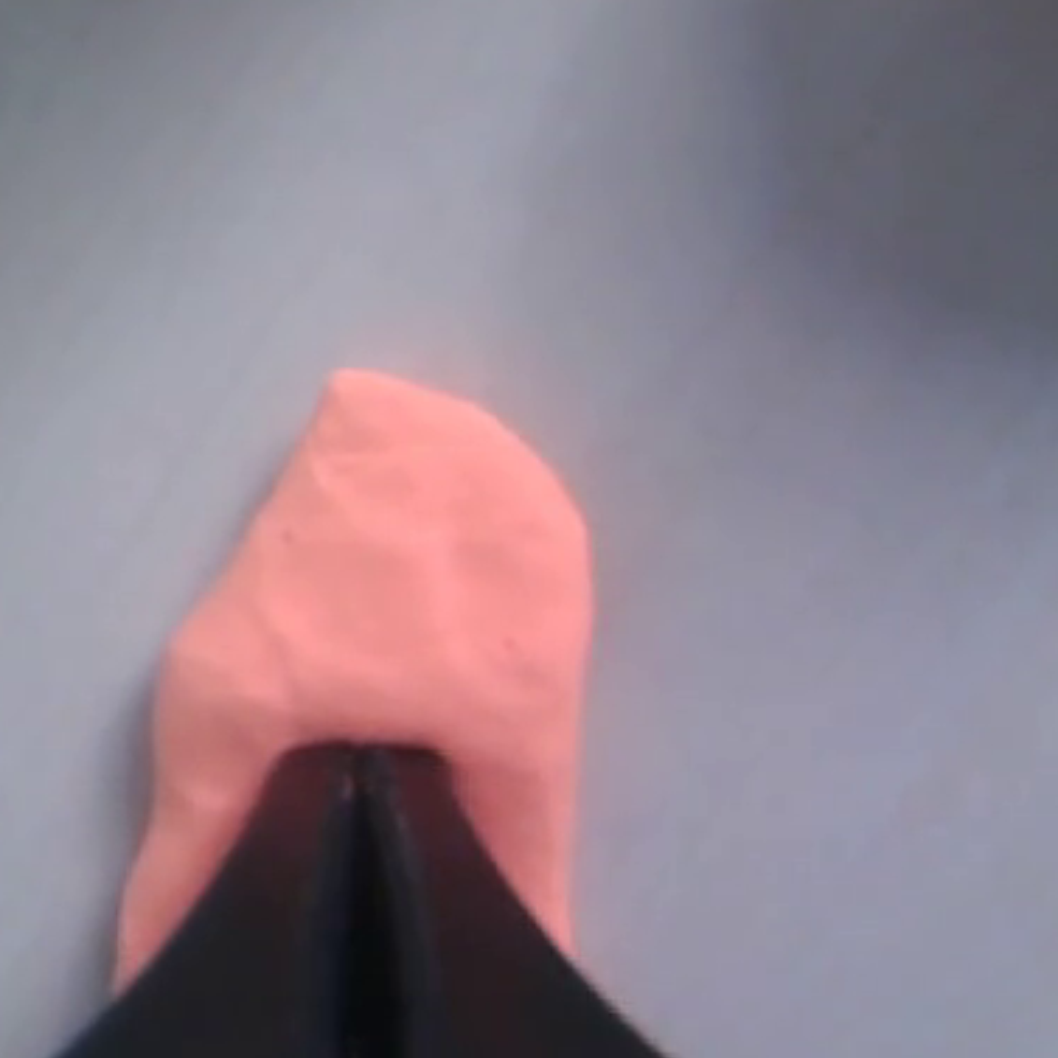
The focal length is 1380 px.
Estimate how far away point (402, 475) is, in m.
0.117
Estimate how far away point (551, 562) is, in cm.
11.6
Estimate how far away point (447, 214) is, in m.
0.121
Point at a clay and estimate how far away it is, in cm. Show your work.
Location: (402, 601)
Endpoints: (163, 672), (578, 699)
Size in pixels = √((578 - 163)² + (699 - 672)²) = 416 px
Physical size ≈ 3.6 cm
Depth = focal length · physical size / size in pixels = 1380 · 3.6 / 416 = 11.9 cm
